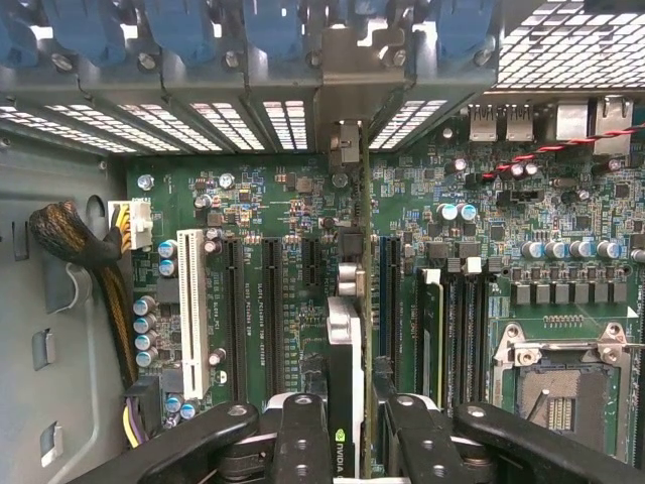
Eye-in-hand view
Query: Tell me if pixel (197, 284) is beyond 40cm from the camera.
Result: No
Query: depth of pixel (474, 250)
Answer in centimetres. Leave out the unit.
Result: 20.6
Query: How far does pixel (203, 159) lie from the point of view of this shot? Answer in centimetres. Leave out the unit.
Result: 20.4
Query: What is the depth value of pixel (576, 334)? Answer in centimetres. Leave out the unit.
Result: 21.4
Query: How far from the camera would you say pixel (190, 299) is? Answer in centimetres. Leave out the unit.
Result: 20.0
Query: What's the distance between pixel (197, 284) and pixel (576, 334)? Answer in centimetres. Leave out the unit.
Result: 20.4
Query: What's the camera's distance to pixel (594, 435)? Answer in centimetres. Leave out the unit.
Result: 21.8
